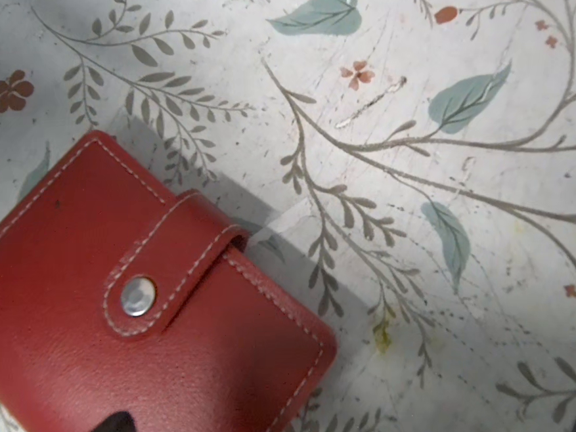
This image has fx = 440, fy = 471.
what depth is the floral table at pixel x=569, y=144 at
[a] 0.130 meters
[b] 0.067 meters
a
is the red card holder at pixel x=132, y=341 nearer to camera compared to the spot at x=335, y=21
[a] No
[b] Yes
b
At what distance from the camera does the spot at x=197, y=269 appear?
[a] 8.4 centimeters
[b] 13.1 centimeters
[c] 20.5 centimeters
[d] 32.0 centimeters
b
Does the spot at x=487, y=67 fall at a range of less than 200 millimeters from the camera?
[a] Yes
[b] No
a
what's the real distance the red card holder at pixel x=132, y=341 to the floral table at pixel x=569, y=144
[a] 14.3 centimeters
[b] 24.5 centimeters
a
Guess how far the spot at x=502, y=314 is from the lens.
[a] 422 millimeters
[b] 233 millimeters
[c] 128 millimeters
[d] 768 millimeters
c
